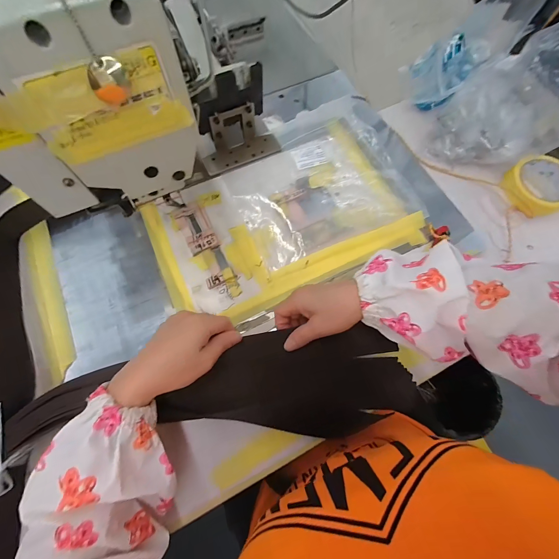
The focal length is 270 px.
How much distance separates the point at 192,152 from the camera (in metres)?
0.26

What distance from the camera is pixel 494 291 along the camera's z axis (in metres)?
0.24

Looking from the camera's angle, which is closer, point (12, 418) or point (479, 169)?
point (12, 418)

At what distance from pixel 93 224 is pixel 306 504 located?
16.86 inches

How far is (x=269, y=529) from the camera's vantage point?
7.71 inches

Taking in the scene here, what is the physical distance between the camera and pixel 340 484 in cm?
20.9

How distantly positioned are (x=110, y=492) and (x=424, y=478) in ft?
0.73

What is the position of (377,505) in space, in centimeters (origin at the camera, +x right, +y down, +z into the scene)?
(6.6, 15.3, 18.6)

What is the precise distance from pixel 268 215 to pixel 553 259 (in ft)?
1.40

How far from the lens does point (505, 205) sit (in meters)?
0.44

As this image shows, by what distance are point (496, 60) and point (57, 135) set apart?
0.53m

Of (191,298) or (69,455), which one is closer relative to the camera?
(69,455)

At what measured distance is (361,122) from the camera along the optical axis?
1.538 ft

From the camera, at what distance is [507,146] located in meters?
0.44

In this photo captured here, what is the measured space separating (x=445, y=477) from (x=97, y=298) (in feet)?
1.33

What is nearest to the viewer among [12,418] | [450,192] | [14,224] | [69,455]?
[69,455]

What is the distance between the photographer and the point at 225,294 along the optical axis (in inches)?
14.26

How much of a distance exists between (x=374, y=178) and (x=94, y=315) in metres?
0.45

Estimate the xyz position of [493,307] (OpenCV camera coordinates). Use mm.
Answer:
(177, 23, 232)

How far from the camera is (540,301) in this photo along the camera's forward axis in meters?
0.23

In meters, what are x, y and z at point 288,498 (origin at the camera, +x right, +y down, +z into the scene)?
(0.007, 0.178, 0.220)

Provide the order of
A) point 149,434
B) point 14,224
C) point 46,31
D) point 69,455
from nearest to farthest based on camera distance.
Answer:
point 46,31
point 69,455
point 149,434
point 14,224

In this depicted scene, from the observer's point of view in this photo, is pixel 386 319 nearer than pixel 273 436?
Yes
